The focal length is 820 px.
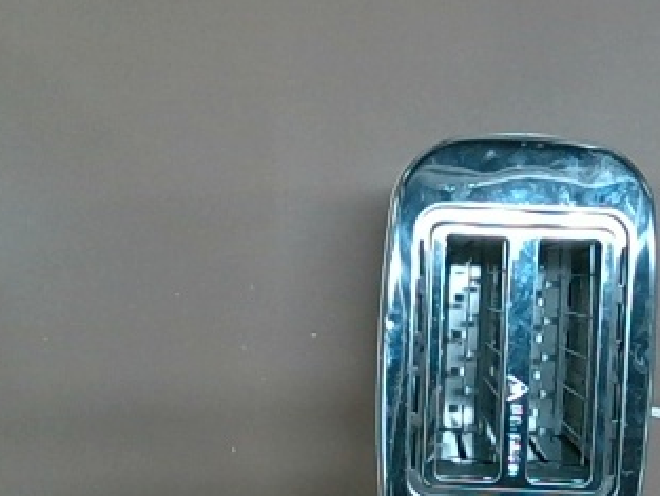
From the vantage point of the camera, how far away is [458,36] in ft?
2.088

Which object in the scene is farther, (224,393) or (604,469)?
(224,393)

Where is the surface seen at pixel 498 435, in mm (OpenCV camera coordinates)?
(96, 107, 450)

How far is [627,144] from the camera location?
2.029ft

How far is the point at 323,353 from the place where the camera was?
638 mm

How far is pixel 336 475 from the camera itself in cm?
63.3

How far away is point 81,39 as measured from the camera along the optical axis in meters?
0.669

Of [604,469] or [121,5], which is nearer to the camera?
[604,469]

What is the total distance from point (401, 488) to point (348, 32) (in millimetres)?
359

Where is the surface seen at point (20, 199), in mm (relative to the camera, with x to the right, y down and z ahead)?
(-238, -36, 670)

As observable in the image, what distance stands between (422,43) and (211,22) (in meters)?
0.163

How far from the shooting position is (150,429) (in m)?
0.651

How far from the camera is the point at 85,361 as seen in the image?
659 mm

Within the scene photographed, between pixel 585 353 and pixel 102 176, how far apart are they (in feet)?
1.301

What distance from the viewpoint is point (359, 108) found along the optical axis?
0.643 meters

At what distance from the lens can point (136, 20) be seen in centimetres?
66.5

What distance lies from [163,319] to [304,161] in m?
0.165

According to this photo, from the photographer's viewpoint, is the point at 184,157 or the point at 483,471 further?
the point at 184,157

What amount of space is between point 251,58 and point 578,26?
0.829ft

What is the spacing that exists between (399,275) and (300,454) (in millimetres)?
239

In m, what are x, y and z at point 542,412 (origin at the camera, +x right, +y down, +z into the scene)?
(0.141, 0.109, 0.522)
